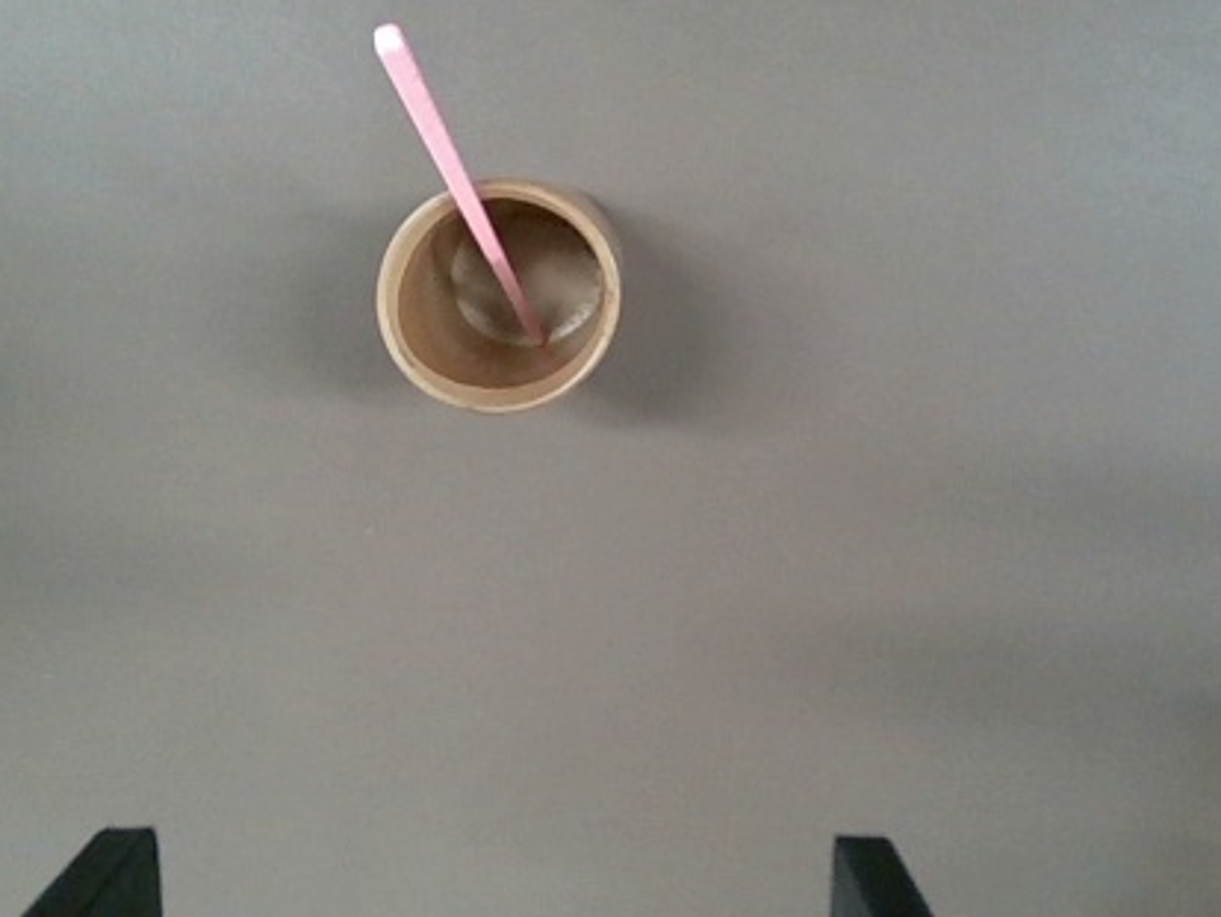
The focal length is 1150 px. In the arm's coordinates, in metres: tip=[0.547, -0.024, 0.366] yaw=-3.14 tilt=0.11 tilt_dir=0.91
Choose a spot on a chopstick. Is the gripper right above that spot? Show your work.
Chopstick: pixel (455, 190)
Spot straight below the gripper: (606, 414)
Error right in the image ≈ -0.043 m
Error up in the image ≈ 0.098 m
Image right, in the arm's axes = (cos(yaw), sin(yaw)) = (cos(-3.14), sin(-3.14)) = (-1.000, -0.002)
Image up, in the arm's axes = (-sin(yaw), cos(yaw)) = (0.002, -1.000)
Move = error right × image right + error up × image up = -0.043 × (-1.000, -0.002) + 0.098 × (0.002, -1.000) = (0.043, -0.098) m
New position = tip + move = (0.547, -0.024) + (0.043, -0.098) = (0.590, -0.122) m
Length of the move = √(0.043² + (-0.098)²) = 0.107 m
Lined up (within 0.02 m)? 0.107 ≥ 0.02, so no
